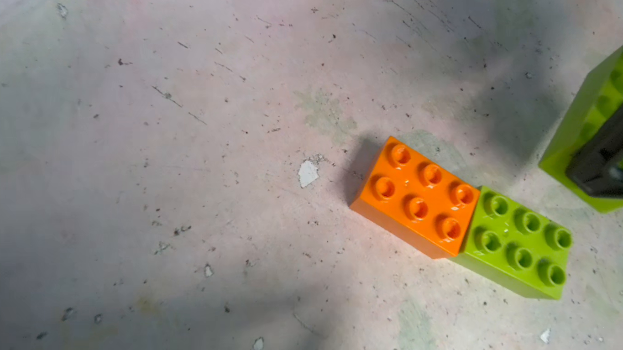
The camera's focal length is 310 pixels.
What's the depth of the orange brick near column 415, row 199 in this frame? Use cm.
12.7 cm
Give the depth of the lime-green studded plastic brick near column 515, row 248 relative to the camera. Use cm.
12.7 cm
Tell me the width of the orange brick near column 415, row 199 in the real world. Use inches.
1.8 in
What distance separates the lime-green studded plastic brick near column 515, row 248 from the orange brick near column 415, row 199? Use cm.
4.6 cm
